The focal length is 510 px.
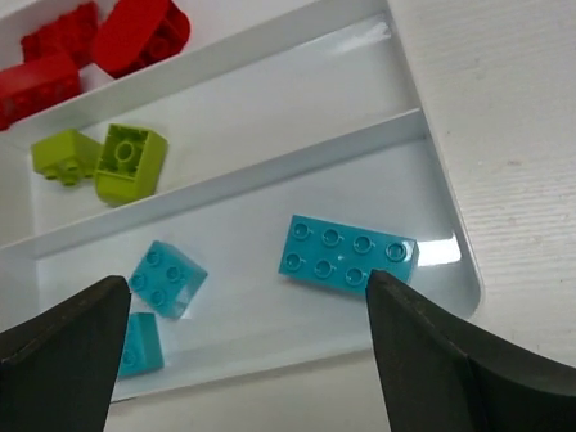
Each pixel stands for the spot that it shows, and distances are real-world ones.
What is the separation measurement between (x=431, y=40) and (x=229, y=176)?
0.134m

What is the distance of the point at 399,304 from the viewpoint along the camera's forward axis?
117mm

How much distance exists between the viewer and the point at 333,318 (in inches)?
10.48

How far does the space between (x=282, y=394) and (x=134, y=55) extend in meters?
0.213

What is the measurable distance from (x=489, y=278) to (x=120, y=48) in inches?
9.71

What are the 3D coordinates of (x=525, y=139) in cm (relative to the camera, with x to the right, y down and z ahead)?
(11.8, -3.8, 25.9)

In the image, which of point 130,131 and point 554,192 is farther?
point 130,131

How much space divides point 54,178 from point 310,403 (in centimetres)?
20.8

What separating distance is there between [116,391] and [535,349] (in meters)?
0.227

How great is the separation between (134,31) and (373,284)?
23.9 centimetres

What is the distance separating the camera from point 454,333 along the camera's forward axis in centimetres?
9.8

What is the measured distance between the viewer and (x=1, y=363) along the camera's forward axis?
0.269ft

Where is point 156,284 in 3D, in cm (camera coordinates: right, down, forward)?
(-7.3, 3.8, 27.8)

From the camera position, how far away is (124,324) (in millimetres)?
145

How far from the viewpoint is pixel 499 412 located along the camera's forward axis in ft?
0.223

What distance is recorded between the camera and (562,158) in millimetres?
252

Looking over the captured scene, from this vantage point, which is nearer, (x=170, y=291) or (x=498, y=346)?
(x=498, y=346)

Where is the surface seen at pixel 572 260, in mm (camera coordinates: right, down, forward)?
(133, 21, 241)

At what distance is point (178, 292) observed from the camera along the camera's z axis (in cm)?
27.2

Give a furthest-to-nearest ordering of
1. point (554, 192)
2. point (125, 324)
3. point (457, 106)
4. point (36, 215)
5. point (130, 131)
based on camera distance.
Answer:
point (36, 215) → point (130, 131) → point (457, 106) → point (554, 192) → point (125, 324)

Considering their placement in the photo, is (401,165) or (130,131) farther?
(130,131)

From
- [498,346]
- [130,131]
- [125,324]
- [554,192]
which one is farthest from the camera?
[130,131]

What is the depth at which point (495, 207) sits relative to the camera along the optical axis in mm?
256
